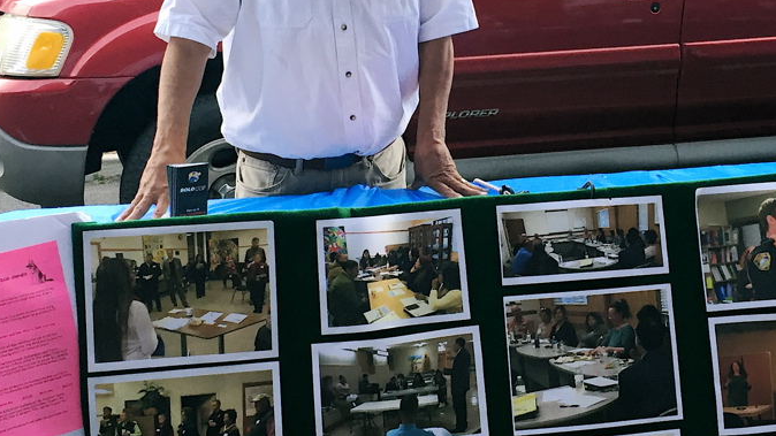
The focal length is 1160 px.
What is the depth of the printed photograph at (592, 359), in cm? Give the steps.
Edge pixels: (509, 367), (673, 353)
Real span ~ 30.1 cm
Apparent span = sqrt((673 - 509)**2 + (367 - 353)**2) = 165 px
Depth = focal length * real span / apparent span = 1160 * 30.1 / 165 = 211.6 cm
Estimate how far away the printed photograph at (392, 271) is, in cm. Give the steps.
Edge pixels: (320, 269), (465, 269)
Real span ~ 25.8 cm
Apparent span = 465 - 320 = 145 px
Depth = focal length * real span / apparent span = 1160 * 25.8 / 145 = 206.4 cm
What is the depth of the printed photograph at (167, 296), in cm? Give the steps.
Edge pixels: (86, 296), (274, 296)
Real span ~ 31.9 cm
Apparent span = 274 - 86 = 188 px
Depth = focal length * real span / apparent span = 1160 * 31.9 / 188 = 196.8 cm
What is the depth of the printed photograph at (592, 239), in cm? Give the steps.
Edge pixels: (500, 246), (665, 232)
Real span ~ 30.4 cm
Apparent span = sqrt((665 - 500)**2 + (246 - 232)**2) = 166 px
Depth = focal length * real span / apparent span = 1160 * 30.4 / 166 = 212.4 cm
